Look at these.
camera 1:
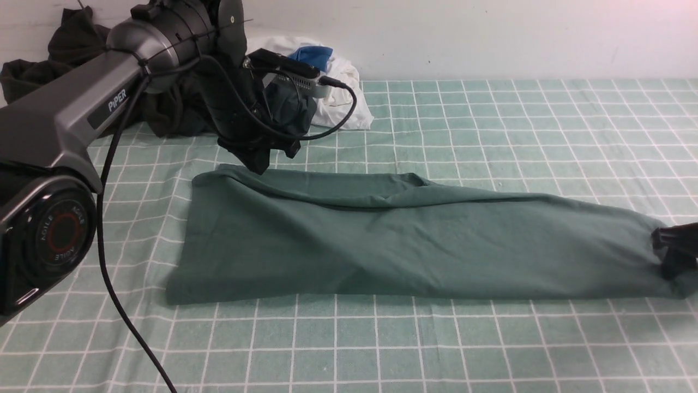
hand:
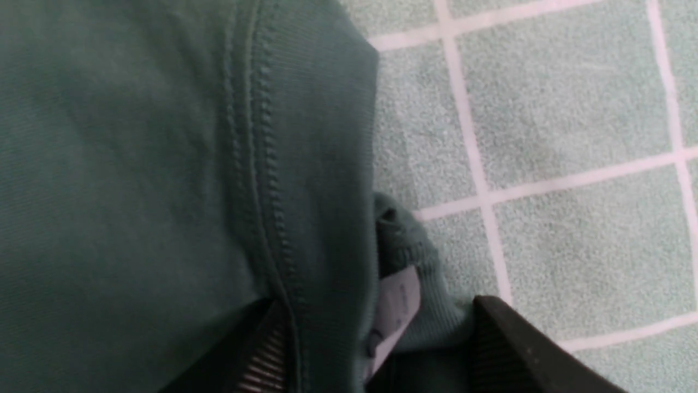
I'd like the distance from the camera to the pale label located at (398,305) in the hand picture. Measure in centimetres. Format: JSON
{"value_cm": 10.0}
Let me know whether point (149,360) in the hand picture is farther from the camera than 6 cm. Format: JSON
{"value": true}
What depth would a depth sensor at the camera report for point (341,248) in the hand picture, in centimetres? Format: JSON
{"value_cm": 10.2}
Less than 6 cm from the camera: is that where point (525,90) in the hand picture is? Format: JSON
{"value": false}
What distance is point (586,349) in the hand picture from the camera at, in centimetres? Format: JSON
{"value_cm": 12.4}
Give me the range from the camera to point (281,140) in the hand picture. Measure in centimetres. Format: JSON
{"value_cm": 10.1}
